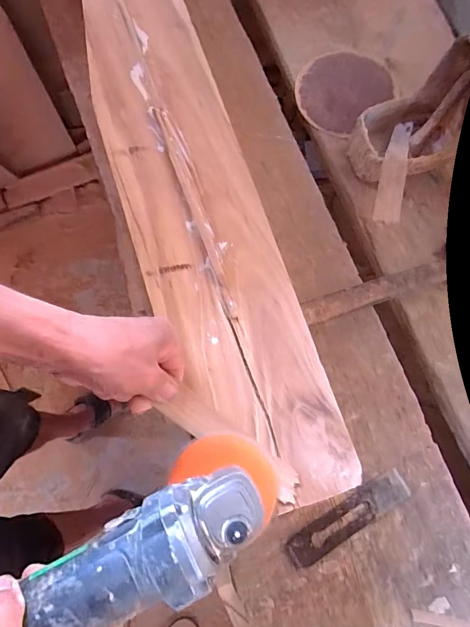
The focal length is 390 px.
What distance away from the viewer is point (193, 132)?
0.483 metres

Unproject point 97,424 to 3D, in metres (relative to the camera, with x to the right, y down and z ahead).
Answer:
(-0.401, 0.323, 1.135)

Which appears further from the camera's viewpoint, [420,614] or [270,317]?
[420,614]

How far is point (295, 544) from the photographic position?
490mm

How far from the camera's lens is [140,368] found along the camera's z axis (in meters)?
0.306

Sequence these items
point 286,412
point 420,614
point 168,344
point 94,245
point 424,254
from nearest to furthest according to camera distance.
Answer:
point 168,344 → point 286,412 → point 420,614 → point 424,254 → point 94,245

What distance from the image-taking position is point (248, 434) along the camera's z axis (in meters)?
0.373

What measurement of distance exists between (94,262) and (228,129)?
1000 millimetres

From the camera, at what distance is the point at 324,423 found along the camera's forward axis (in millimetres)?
381

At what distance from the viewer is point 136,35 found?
500mm

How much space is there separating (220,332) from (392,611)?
1.335ft

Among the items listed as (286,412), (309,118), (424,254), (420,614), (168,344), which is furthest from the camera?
(309,118)

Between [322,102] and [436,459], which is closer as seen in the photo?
[436,459]

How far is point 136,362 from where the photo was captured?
11.97 inches

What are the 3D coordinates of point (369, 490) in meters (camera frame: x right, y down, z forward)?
(0.174, 0.229, 0.507)

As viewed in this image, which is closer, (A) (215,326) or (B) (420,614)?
(A) (215,326)

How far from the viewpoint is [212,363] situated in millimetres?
394

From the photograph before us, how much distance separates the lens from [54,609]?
0.250 metres

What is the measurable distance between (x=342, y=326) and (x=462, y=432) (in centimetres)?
21.9

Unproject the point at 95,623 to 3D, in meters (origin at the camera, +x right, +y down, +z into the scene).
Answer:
(-0.090, 0.199, 0.251)

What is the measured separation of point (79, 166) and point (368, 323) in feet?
3.984

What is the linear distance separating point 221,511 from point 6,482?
1.116 metres

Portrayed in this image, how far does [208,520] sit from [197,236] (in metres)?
0.280
